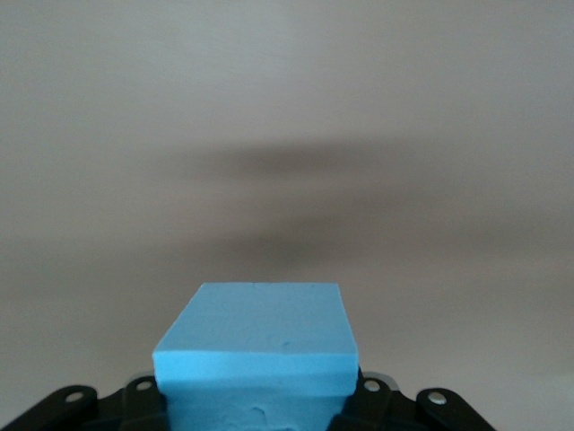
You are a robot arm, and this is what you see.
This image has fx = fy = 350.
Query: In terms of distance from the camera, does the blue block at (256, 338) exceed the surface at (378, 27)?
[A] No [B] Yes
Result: A
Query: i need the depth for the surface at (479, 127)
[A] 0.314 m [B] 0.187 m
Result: A
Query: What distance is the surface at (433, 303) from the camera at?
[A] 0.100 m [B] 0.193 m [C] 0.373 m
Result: C
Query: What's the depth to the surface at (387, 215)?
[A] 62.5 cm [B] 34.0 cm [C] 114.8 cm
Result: B
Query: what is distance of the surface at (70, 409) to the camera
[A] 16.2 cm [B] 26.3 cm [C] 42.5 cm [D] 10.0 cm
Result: D
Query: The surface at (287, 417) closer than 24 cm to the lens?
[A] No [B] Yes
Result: B
